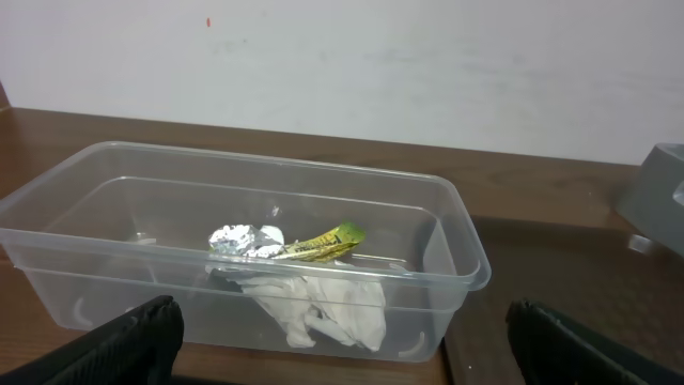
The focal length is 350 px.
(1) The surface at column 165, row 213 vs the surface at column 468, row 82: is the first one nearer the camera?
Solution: Yes.
